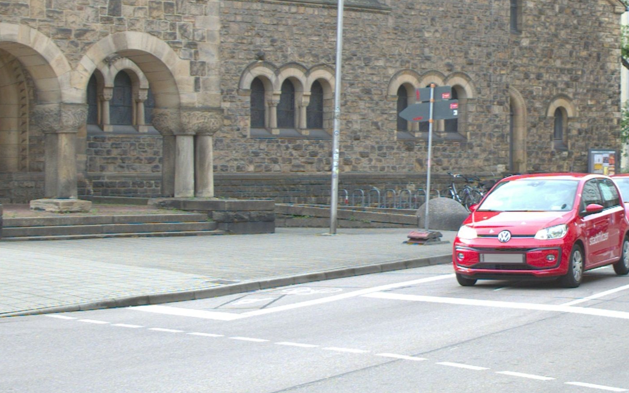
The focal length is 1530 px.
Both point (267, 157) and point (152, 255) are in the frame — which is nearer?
point (152, 255)

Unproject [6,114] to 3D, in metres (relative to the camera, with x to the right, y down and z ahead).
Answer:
(-7.02, -1.86, 34.80)

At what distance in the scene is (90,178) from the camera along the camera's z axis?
117 ft

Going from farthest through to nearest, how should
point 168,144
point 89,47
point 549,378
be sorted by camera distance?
point 168,144, point 89,47, point 549,378

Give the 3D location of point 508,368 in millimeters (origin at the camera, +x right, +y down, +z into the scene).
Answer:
(1502, 1324, 11799)

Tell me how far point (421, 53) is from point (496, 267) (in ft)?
83.8

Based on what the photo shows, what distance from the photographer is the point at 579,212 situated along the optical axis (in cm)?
1964

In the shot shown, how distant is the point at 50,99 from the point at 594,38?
878 inches

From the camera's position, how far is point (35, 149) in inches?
1376

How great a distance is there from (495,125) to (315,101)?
695cm

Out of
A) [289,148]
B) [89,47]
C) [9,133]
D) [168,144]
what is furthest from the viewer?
[289,148]

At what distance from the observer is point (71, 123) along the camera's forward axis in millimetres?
29435

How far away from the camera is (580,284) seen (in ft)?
64.0

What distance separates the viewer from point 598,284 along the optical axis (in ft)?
66.8

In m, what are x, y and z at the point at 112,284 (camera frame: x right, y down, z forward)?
(-2.59, 1.12, 19.55)

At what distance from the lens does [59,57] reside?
29.1 m

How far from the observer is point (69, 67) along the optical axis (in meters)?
29.3

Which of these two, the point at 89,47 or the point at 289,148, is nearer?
the point at 89,47

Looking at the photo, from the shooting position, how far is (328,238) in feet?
96.1

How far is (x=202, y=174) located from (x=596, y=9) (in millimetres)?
23544

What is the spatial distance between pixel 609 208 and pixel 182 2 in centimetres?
1328

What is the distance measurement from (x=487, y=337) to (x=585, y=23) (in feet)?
124

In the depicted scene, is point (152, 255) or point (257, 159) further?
point (257, 159)
